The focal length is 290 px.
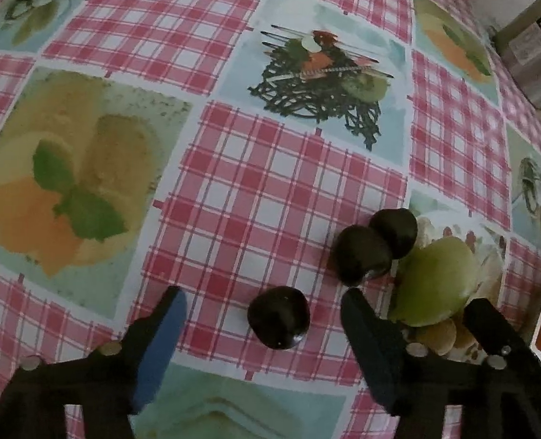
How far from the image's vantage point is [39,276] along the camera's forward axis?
0.348 feet

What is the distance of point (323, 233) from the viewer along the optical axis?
0.469 feet

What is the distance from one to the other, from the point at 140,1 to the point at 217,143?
127 millimetres

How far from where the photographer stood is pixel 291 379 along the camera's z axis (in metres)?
0.127

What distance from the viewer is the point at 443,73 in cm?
19.2

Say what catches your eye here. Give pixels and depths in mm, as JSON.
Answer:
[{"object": "green fruit", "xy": [437, 283], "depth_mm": 120}, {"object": "dark plum", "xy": [278, 317], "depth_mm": 111}]

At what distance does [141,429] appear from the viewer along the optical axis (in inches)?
4.07

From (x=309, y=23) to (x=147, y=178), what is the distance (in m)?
0.150

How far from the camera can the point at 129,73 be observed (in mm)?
133

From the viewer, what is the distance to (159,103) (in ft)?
0.443

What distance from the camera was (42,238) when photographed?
0.110 metres

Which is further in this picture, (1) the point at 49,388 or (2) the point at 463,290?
(2) the point at 463,290

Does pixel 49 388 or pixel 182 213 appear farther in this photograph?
pixel 182 213

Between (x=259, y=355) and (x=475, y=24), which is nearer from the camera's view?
(x=259, y=355)

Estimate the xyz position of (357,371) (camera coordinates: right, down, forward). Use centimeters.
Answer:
(4.6, 8.0, 13.5)

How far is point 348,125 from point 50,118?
169 mm

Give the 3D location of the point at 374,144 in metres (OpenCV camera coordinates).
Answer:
(0.061, -0.043, 0.159)

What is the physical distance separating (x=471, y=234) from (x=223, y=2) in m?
0.233
